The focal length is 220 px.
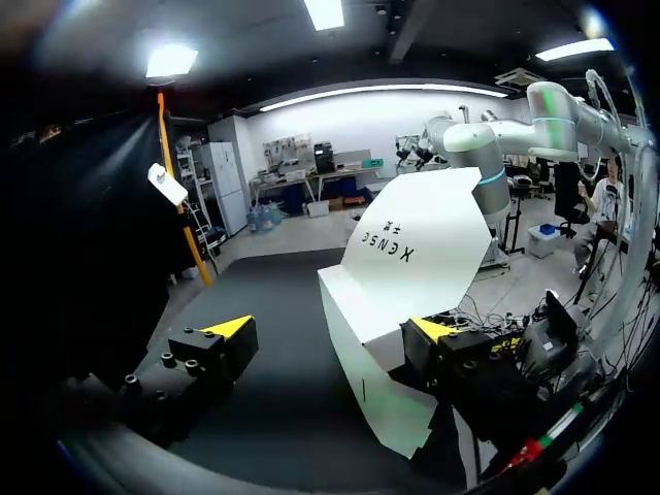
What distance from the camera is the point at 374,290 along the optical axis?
0.787ft

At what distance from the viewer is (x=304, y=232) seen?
3480 millimetres

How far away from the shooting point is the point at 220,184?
368.2cm

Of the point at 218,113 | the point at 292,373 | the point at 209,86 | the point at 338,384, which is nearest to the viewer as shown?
the point at 338,384

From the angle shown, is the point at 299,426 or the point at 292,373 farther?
the point at 292,373

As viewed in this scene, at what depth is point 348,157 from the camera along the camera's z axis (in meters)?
4.546

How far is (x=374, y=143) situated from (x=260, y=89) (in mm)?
2929

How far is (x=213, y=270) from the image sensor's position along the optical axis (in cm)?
258.3

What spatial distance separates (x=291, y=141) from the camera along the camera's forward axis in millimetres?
4578

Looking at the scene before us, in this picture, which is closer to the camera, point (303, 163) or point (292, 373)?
point (292, 373)

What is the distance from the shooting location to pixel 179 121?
10.750 feet

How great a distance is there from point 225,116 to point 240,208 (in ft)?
7.709

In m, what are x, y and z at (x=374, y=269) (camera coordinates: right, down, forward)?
(0.052, 0.033, 0.257)

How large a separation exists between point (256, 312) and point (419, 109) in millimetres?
5121

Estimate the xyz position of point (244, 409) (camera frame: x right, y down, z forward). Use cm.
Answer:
(-14.4, 27.8, 26.0)

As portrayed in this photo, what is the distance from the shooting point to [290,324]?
1.511 ft

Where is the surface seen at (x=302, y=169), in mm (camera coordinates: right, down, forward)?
(-637, -1588, 4557)

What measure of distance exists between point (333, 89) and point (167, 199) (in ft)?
14.325

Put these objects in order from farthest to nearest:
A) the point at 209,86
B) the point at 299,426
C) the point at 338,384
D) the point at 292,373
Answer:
1. the point at 209,86
2. the point at 292,373
3. the point at 338,384
4. the point at 299,426

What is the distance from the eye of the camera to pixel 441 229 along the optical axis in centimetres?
18.8

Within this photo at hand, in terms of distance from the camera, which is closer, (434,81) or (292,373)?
(292,373)

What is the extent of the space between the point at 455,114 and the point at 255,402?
18.580ft

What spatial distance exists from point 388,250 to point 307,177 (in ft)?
14.217
